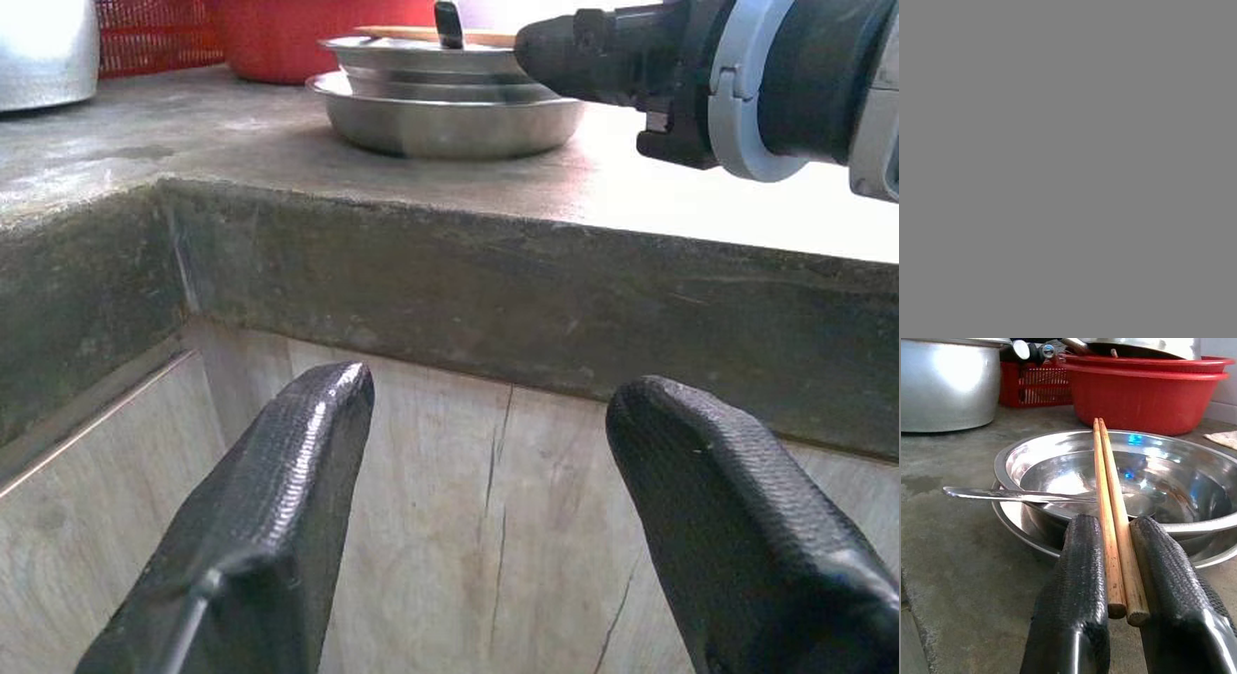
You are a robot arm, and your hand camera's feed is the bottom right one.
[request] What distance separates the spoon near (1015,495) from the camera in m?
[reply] 0.138 m
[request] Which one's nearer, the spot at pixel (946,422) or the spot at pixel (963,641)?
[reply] the spot at pixel (963,641)
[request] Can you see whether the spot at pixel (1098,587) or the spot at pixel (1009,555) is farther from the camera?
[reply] the spot at pixel (1009,555)
